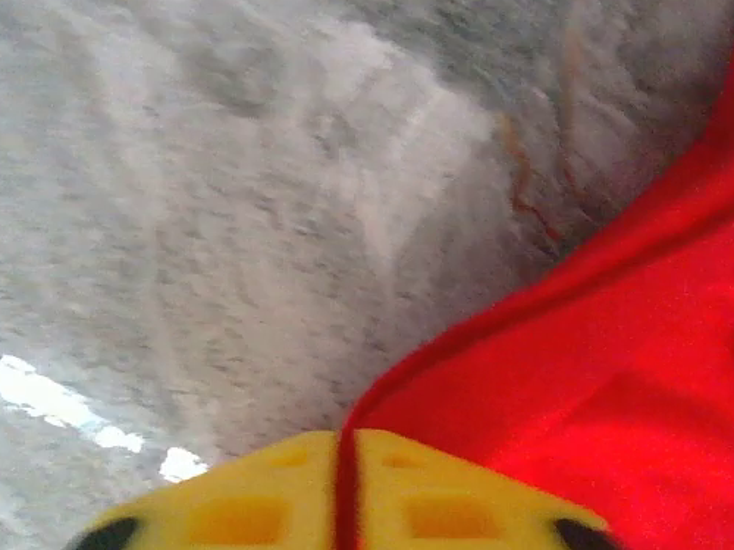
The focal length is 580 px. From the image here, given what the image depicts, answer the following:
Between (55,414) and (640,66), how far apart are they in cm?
12.7

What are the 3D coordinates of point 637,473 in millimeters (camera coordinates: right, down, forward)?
(60, 44, 132)

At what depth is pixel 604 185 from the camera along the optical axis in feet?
0.375

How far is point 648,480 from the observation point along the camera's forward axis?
133 millimetres

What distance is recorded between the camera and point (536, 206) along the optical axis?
112mm

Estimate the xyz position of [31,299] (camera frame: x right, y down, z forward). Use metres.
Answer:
(-0.058, 0.004, 0.097)

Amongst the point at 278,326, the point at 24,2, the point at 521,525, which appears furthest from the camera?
the point at 278,326

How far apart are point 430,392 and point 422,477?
41mm

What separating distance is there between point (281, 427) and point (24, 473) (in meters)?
0.048

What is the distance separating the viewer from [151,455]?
0.109m

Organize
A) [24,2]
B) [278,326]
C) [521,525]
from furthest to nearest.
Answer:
[278,326] → [24,2] → [521,525]

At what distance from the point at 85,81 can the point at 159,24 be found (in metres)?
0.015

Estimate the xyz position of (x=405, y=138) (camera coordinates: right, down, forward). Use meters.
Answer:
(0.007, -0.025, 0.103)

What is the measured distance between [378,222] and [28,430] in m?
0.074

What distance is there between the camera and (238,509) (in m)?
0.072

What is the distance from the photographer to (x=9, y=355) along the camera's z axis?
98mm

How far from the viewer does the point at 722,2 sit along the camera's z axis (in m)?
0.110

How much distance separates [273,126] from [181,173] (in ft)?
0.059

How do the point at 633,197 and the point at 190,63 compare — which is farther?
the point at 633,197

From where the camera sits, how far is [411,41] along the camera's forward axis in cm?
9.9

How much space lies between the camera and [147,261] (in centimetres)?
9.9

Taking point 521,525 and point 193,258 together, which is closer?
point 521,525

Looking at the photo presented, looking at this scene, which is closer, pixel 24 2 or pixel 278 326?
pixel 24 2
